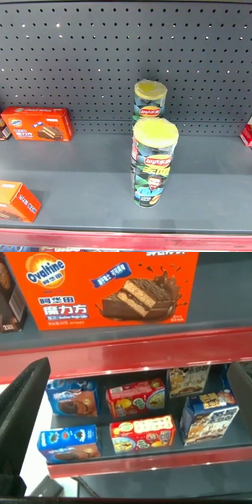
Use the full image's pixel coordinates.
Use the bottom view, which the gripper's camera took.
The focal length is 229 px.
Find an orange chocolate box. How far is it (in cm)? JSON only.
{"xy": [106, 287], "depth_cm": 21.6}
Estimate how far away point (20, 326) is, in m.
0.257
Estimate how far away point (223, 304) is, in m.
0.252
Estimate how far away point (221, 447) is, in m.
0.530
